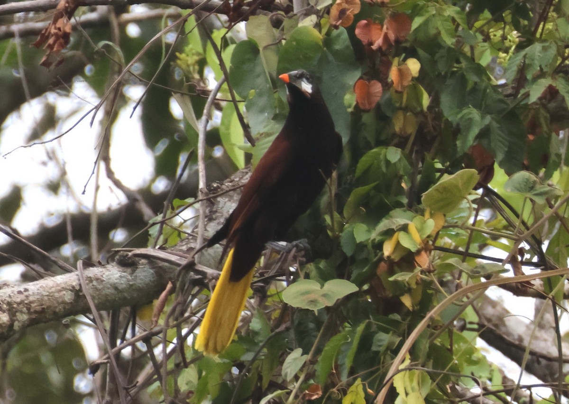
[request] depth check: the spot at (368, 284) vs the bird near (270, 204), which is farther
[reply] The bird near (270, 204).
[request] From this vantage point, how far off is the bare twig near (202, 159)?
[reply] 1.28 metres.
[request] Say the depth of the thin twig near (231, 88).
[reply] 1.27 metres.
[request] I want to know how far the spot at (426, 149) is from the camera.
[reply] 1.22 metres.
[request] How far from the camera would you say the spot at (418, 303) is?
[reply] 1.12 metres.
[request] Can you estimate how far the bird near (270, 204) is from the bare twig near (202, 159)?
[reply] 0.14 metres.
